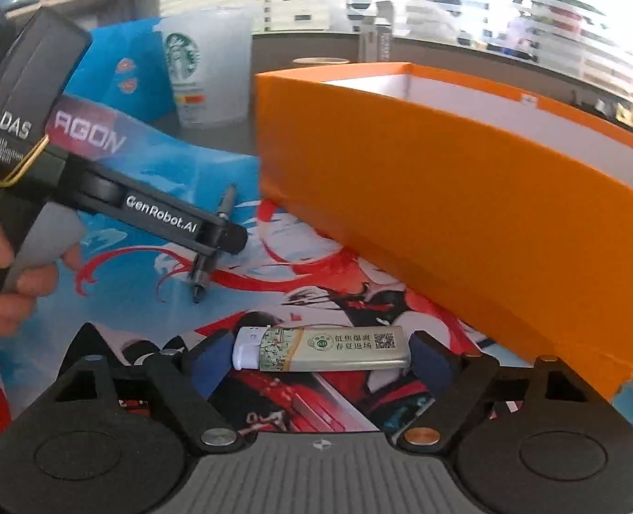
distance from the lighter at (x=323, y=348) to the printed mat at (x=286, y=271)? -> About 7.7cm.
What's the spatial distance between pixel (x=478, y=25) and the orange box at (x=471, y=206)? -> About 40.3cm.
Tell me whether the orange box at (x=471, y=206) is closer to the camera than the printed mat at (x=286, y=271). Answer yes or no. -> Yes.
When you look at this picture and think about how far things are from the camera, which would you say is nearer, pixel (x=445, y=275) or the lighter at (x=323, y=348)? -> The lighter at (x=323, y=348).
